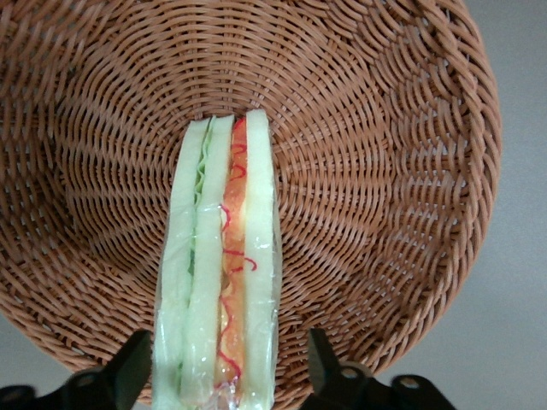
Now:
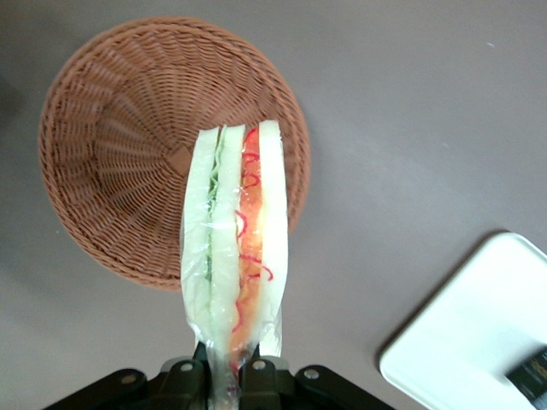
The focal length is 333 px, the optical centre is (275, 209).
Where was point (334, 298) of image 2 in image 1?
[461, 398]
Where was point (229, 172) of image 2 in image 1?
moved
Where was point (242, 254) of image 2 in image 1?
moved
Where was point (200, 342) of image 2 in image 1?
on the gripper
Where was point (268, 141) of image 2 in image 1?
moved
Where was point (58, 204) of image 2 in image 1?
out of view
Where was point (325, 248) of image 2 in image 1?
[456, 323]
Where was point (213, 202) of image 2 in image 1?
moved
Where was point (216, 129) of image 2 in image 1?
moved
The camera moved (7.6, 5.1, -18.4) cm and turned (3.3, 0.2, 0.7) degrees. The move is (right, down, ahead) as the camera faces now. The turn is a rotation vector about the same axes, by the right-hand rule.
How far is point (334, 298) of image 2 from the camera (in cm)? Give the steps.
In image 1: (461, 398)
Lens distortion: small
Without the rotation = (461, 398) rotated by (-3.3, -0.2, -0.7) degrees = (468, 421)
Parallax in x = 468 - 334 = 134 px
Pixels from centre = 468 - 275 = 193 px
Depth = (focal length × move right - pixels from centre × move ahead) / parallax = (333 × 7.6 - 193 × (-18.4)) / 134 = (2530.8 - (-3551.2)) / 134 = 6082 / 134 = 45.4 cm
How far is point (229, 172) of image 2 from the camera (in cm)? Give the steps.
In image 1: it moved, so can't triangulate
Depth by eye ≈ 15.3 cm
